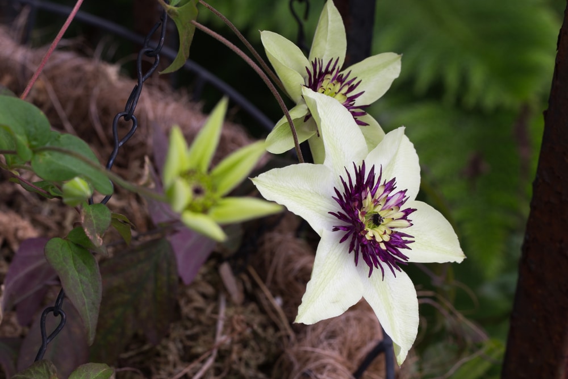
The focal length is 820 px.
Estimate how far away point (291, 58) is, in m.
0.281
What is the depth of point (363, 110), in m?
0.298
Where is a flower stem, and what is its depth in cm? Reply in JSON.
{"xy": [260, 75], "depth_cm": 25.9}
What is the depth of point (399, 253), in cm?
26.3
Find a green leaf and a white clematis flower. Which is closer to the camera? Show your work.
Green leaf: pixel (136, 298), depth ≈ 33.8 cm
White clematis flower: pixel (363, 222), depth ≈ 25.8 cm
Compare the depths: 25.8 < 33.8
Closer to the camera: white clematis flower
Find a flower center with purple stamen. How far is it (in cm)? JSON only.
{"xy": [373, 219], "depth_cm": 25.8}
